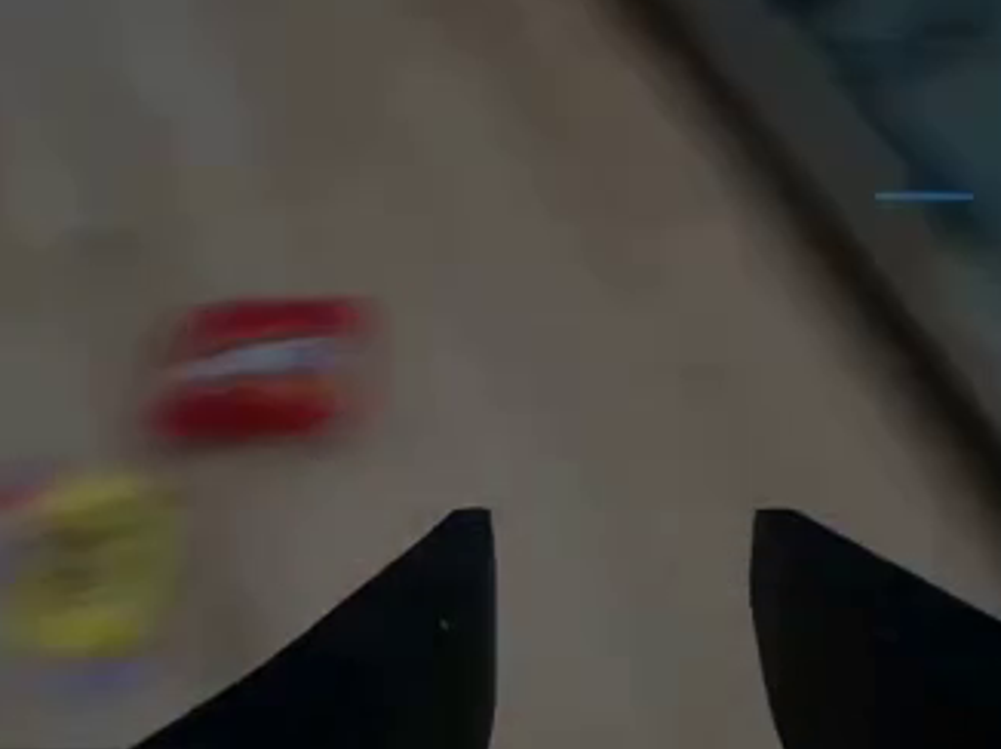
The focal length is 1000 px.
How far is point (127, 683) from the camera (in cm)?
36.2
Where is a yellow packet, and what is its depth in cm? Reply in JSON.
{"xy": [96, 569], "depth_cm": 37.5}
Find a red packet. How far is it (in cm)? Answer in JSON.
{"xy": [262, 354], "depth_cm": 40.0}
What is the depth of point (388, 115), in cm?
44.7
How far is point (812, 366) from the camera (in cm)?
38.3
